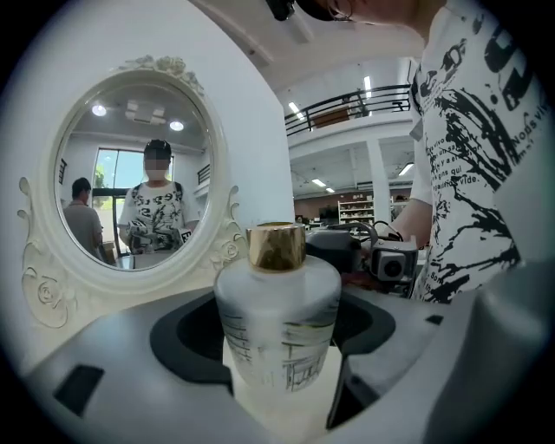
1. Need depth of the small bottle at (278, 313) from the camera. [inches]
2.6 in
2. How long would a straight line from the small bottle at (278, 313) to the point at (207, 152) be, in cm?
51.0 cm
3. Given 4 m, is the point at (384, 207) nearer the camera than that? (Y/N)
Y
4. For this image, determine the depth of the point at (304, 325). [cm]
6.8 cm
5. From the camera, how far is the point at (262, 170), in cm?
65.6 cm
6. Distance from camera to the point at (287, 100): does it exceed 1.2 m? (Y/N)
Y
